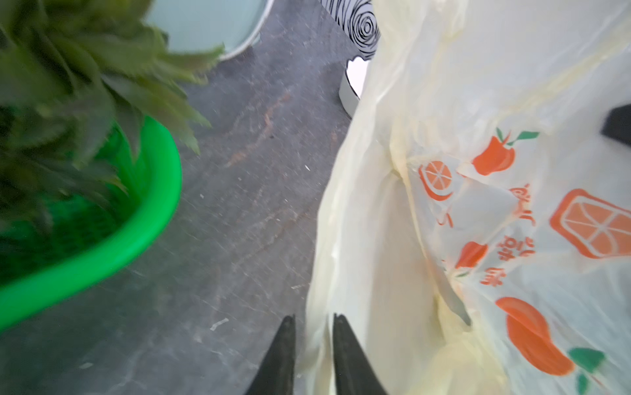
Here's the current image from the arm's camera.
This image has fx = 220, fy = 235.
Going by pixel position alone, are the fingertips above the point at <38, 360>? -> Yes.
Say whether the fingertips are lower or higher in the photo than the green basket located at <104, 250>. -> The fingertips are lower in the photo.
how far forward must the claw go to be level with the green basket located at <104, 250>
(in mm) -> In the gripper's forward direction, the gap from the tips to the green basket located at <104, 250> measures 32 mm.
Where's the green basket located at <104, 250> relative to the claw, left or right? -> The green basket located at <104, 250> is positioned to the gripper's left.
